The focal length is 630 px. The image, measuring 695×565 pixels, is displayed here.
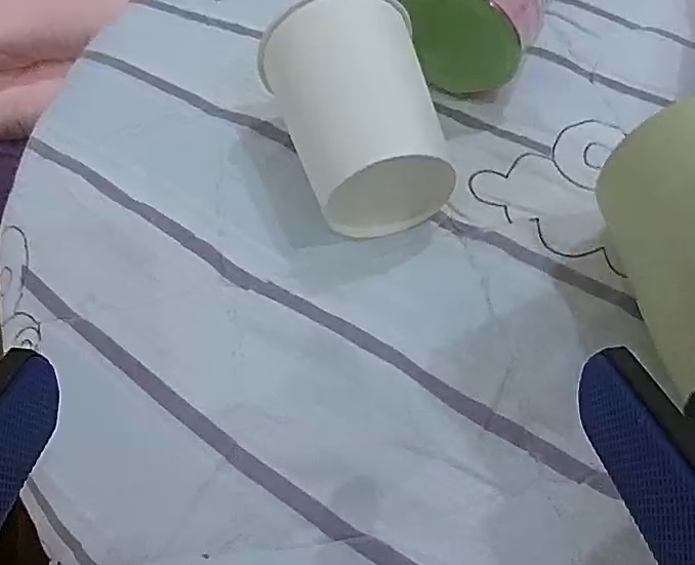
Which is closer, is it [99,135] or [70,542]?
[70,542]

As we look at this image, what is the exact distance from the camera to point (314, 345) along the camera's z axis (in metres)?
0.230

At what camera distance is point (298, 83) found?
0.239 metres

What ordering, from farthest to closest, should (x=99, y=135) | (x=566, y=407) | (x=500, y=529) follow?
1. (x=99, y=135)
2. (x=566, y=407)
3. (x=500, y=529)

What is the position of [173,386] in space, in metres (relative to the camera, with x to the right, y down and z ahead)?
(-0.063, 0.039, 0.224)

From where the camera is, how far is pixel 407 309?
23.6 centimetres

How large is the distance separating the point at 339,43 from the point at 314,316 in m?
0.106

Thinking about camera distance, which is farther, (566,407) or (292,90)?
(292,90)

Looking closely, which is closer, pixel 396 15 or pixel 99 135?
pixel 396 15

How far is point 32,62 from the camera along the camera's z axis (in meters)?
0.732

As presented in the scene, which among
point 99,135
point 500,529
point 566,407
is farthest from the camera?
point 99,135

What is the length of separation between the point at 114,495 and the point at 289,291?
0.102 m

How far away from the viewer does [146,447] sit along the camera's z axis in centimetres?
21.1

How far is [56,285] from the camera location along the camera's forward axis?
255mm

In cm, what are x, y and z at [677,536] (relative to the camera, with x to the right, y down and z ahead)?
(4.7, 3.9, 7.8)

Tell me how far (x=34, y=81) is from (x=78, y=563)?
0.737 metres

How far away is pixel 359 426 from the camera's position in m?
0.211

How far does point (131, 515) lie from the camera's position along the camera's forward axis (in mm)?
198

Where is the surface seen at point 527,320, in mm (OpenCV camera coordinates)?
(66, 15, 228)

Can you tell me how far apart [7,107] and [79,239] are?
629 millimetres

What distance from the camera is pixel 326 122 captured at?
0.228 meters

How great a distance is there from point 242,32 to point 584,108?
198 mm

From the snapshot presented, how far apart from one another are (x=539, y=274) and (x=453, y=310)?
38 millimetres
